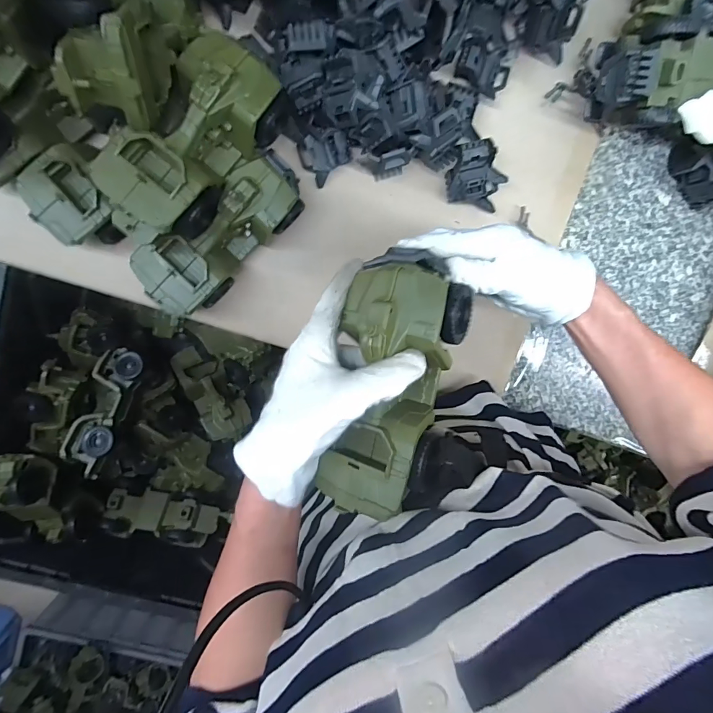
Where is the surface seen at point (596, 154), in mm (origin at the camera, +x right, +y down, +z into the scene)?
(276, -233, 477)

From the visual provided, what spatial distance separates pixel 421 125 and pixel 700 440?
36.6 centimetres

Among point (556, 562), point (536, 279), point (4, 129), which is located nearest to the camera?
point (556, 562)

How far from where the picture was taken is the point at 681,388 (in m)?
0.31

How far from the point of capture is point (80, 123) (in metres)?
0.42

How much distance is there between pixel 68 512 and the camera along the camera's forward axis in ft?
1.96

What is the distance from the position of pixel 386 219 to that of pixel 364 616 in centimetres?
39.4

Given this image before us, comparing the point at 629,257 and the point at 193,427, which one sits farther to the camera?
the point at 193,427

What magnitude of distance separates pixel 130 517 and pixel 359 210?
1.956 feet

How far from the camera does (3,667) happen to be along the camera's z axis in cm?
118.0

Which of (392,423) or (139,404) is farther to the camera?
(139,404)

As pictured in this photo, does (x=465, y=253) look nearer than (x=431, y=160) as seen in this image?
Yes

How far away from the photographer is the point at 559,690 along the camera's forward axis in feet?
0.53

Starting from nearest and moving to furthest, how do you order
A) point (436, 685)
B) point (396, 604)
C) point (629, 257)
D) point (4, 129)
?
1. point (436, 685)
2. point (396, 604)
3. point (4, 129)
4. point (629, 257)

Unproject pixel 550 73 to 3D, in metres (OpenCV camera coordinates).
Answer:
(0.213, -0.310, 0.456)

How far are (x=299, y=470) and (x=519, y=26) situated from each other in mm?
507

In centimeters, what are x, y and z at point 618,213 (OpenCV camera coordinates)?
(30.9, -16.8, 49.0)

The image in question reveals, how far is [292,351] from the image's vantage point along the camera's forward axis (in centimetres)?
30.0

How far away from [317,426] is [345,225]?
28.6 centimetres

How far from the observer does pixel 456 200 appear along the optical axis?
18.16 inches

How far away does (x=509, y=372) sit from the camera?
1.684ft

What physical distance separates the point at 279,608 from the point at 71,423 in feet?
1.48

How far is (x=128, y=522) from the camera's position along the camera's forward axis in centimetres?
66.7
